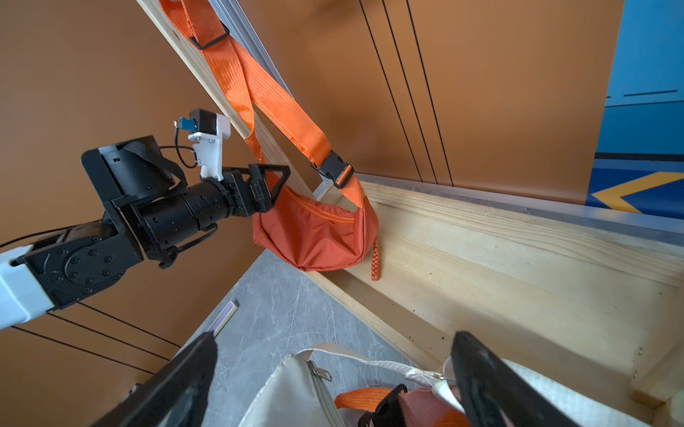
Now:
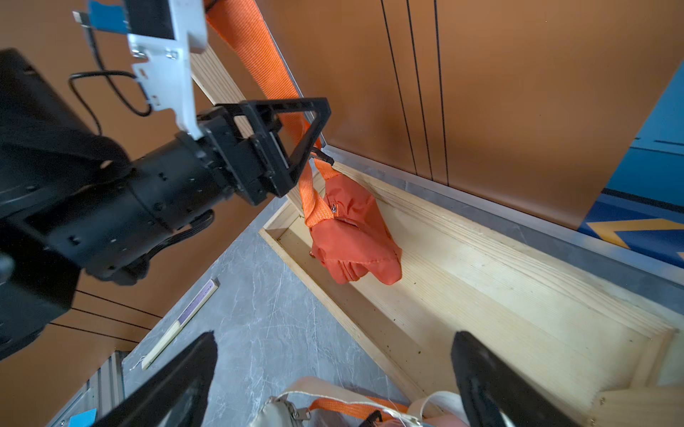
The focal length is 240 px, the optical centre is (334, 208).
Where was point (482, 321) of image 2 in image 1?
[502, 298]
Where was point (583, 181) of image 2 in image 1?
[575, 150]
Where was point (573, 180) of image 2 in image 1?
[565, 152]
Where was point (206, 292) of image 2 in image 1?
[226, 314]
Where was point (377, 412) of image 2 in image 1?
[401, 385]
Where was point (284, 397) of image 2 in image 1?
[305, 355]
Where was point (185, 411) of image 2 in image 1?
on the gripper
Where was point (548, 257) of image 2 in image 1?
[555, 223]
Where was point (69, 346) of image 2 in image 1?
[94, 376]
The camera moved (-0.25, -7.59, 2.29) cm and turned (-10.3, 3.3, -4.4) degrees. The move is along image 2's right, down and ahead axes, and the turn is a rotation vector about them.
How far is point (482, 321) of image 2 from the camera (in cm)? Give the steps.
Match in image 1: (502, 298)
Lens distortion: small, but non-square pixels can throw off triangulation
Depth ~ 32.8 cm
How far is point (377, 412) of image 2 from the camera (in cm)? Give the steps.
Match in image 1: (401, 385)
Lens distortion: small, but non-square pixels can throw off triangulation
Depth ~ 25.4 cm
